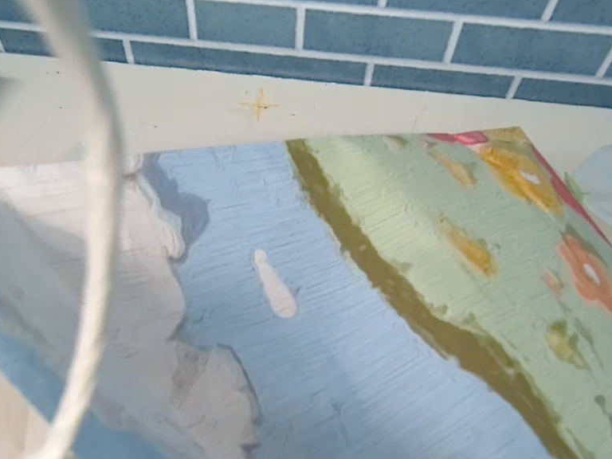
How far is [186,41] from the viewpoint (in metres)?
0.497

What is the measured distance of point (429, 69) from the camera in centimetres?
50.6

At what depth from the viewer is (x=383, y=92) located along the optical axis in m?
0.495

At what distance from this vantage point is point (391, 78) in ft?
1.685

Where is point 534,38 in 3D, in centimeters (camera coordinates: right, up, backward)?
(18.0, 13.6, -48.3)

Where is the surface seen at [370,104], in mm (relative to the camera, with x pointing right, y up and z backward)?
(53, 93, -486)

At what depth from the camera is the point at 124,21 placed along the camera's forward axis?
1.595ft

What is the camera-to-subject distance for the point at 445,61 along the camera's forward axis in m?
0.501

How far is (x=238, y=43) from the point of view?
49.5cm

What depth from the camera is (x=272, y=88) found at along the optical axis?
0.490m

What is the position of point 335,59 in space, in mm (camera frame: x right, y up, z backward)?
(24, 131, -503)

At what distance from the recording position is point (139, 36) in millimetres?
495
